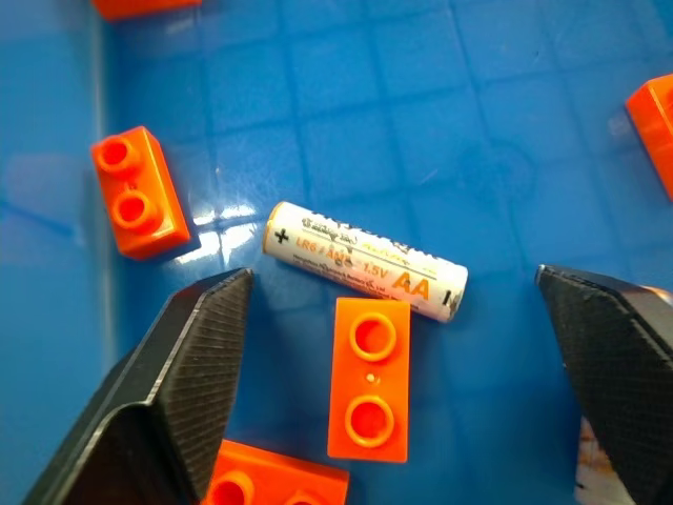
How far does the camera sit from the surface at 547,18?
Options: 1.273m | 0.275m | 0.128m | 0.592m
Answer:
0.128m
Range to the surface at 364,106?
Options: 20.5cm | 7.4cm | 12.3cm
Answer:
12.3cm
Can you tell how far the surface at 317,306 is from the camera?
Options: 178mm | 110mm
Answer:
110mm
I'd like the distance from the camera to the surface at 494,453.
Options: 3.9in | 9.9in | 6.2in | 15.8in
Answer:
3.9in
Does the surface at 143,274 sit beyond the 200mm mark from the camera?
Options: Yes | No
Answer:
No
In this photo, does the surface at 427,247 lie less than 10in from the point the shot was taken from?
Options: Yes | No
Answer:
Yes
